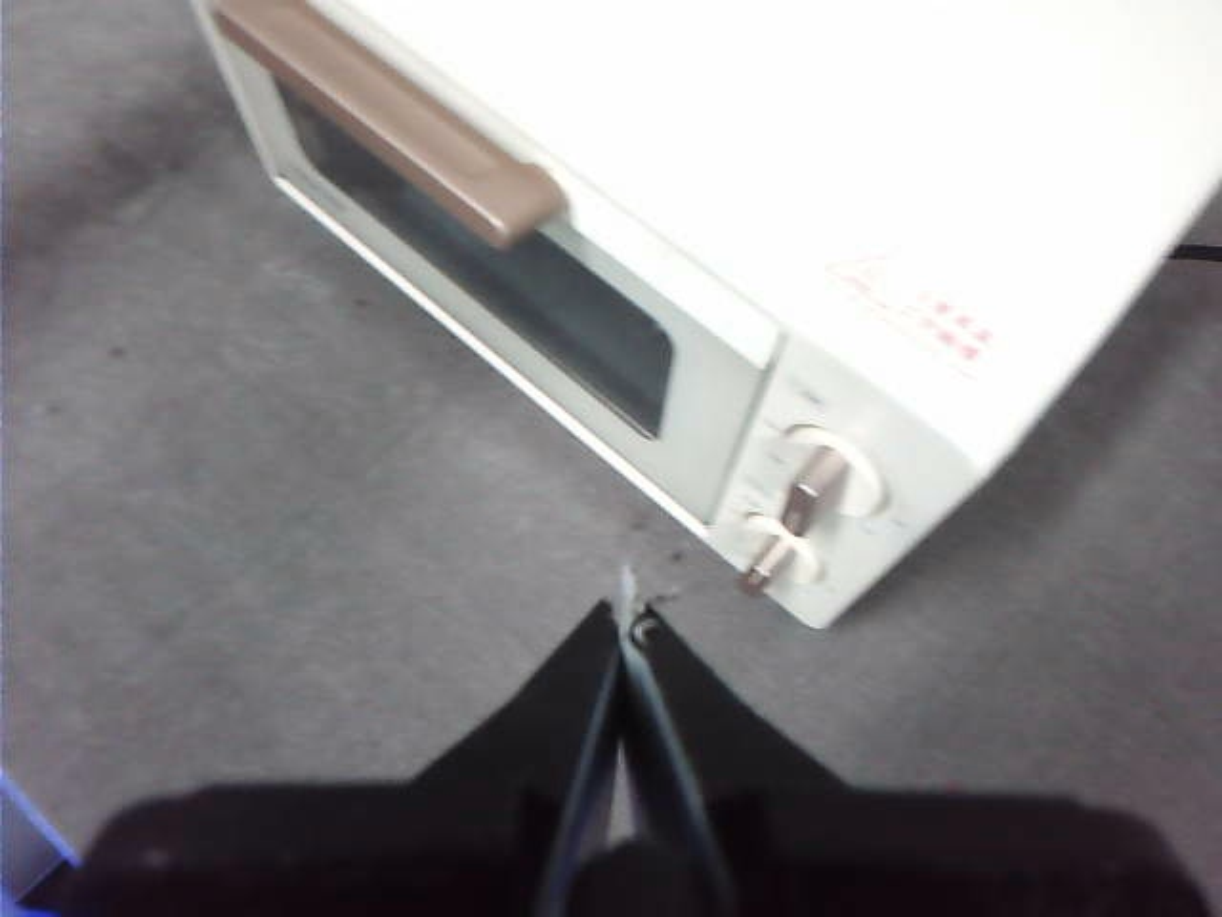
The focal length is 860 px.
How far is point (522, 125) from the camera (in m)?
0.254
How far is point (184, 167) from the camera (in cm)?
48.8
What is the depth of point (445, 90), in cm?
26.5
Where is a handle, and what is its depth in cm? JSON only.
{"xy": [499, 195], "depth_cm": 25.3}
